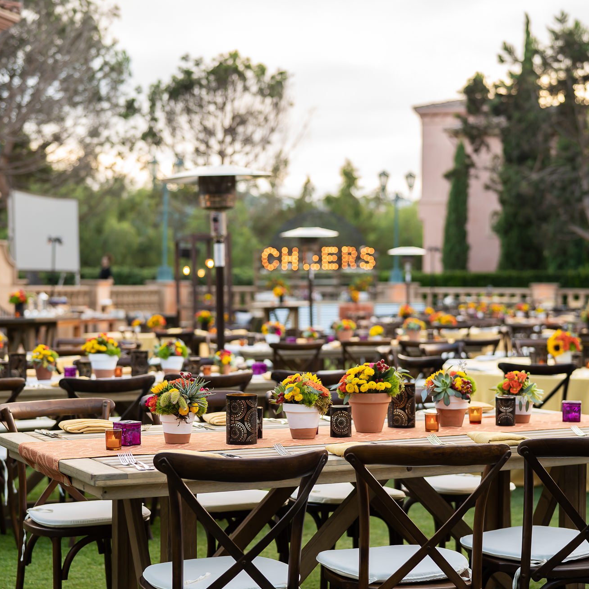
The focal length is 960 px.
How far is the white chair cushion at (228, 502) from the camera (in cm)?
395.9
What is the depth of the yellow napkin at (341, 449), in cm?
324.0
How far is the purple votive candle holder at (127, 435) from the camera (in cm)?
338.1
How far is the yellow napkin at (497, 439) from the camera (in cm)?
349.6
